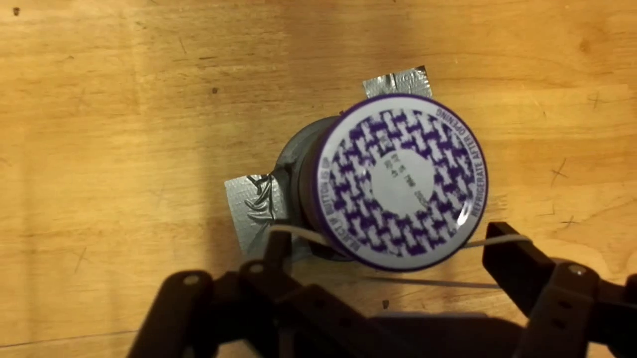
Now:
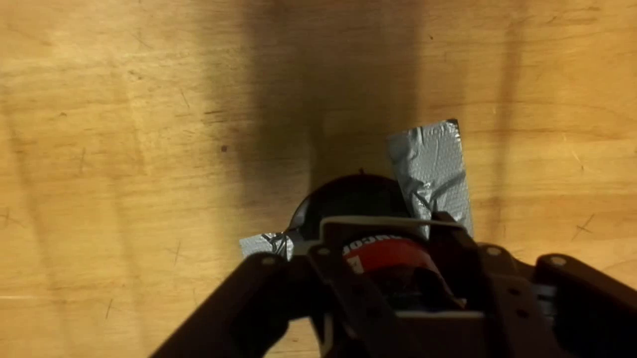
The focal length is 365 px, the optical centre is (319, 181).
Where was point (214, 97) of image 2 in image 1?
[208, 45]
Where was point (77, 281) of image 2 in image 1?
[53, 227]
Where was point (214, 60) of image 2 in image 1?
[211, 15]
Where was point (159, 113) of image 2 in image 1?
[159, 57]
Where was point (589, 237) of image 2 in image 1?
[567, 183]
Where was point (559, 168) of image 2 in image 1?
[523, 113]
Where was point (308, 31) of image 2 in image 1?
out of view
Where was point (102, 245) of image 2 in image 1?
[86, 186]
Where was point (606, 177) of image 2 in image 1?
[569, 123]
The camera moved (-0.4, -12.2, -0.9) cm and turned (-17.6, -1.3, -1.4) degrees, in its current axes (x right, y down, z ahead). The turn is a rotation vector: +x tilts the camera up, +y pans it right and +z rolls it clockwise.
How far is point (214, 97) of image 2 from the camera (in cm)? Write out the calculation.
In image 1: (208, 45)
Lens distortion: small
Without the rotation = (208, 45) rotated by (17.6, 1.3, 1.4) degrees = (202, -106)
Shift in y = -106 - 97 = -203 px
Pixels from centre = -106 - 181 = -287 px
Depth = (focal length × move down - pixels from centre × move ahead) / shift = (365 × (-12.2) - (-287) × (-0.9)) / (-203) = (-4453 - 258.3) / (-203) = -4711.3 / (-203) = 23.2 cm
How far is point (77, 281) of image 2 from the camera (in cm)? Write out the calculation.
In image 1: (53, 227)
Lens distortion: small
Without the rotation = (53, 227) rotated by (17.6, 1.3, 1.4) degrees = (63, 108)
Shift in y = 108 - 281 = -173 px
Pixels from centre = 108 - 181 = -73 px
Depth = (focal length × move down - pixels from centre × move ahead) / shift = (365 × (-12.2) - (-73) × (-0.9)) / (-173) = (-4453 - 65.7) / (-173) = -4518.7 / (-173) = 26.1 cm
